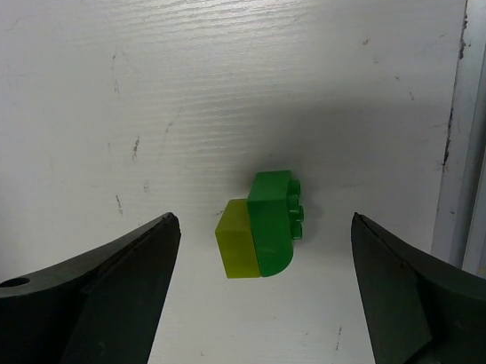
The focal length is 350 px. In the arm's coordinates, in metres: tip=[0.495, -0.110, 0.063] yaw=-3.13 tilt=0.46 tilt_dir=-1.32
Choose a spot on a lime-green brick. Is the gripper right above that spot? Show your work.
Lime-green brick: pixel (235, 238)
Going straight down, the gripper lands at: (270, 203)
Offset right in the picture ≈ -0.018 m
Offset up in the picture ≈ -0.022 m
Picture right, in the arm's axes = (cos(yaw), sin(yaw)) = (cos(-3.13), sin(-3.13)) = (-1.000, -0.012)
Picture up, in the arm's axes = (-sin(yaw), cos(yaw)) = (0.012, -1.000)
Move = offset right × picture right + offset up × picture up = -0.018 × (-1.000, -0.012) + (-0.022) × (0.012, -1.000) = (0.018, 0.022) m
Goal = tip + move = (0.495, -0.110) + (0.018, 0.022) = (0.513, -0.088) m
Distance to move = √(0.018² + 0.022²) = 0.028 m
Lined up (within 0.02 m)? 0.028 ≥ 0.02, so no
